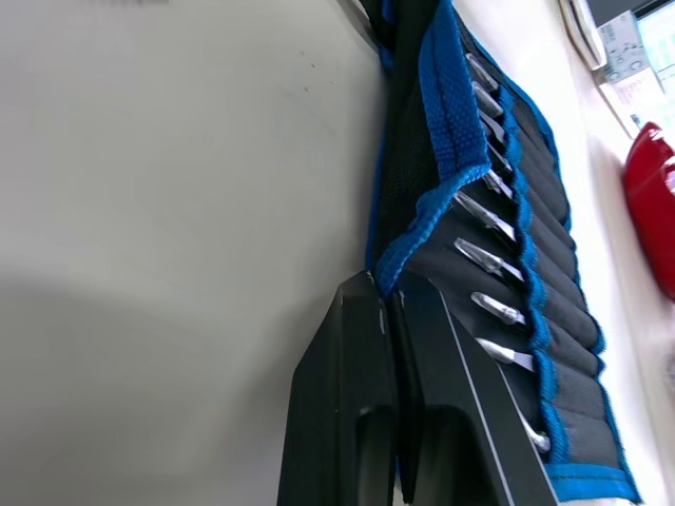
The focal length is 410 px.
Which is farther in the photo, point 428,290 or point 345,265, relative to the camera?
point 345,265

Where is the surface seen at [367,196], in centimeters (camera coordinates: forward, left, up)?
(12.2, -0.9, 1.6)

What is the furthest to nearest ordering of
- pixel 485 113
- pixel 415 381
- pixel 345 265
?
pixel 485 113
pixel 345 265
pixel 415 381

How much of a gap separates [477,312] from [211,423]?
0.08 meters

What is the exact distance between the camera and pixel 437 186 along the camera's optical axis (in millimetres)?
106

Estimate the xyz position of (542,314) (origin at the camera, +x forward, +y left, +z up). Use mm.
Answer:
(153, -77, -24)

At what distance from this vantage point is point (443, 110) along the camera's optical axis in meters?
0.11

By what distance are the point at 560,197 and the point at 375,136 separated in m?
0.14

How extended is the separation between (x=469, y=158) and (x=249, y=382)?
73 mm

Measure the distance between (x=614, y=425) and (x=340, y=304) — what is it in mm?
163

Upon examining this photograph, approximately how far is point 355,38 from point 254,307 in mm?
112

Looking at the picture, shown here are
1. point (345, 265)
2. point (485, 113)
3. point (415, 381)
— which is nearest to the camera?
point (415, 381)

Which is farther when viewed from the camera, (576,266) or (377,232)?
(576,266)

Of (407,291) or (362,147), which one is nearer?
(407,291)

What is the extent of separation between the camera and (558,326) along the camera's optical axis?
0.534ft

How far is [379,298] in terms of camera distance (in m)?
0.08

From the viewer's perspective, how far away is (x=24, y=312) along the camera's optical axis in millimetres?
62

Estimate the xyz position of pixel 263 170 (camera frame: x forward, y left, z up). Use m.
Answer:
(0.098, 0.018, 0.019)

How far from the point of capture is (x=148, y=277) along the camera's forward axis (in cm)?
7.4

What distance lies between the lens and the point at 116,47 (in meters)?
0.08

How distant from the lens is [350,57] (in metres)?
0.14

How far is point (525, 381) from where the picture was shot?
129mm

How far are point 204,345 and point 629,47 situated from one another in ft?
2.25
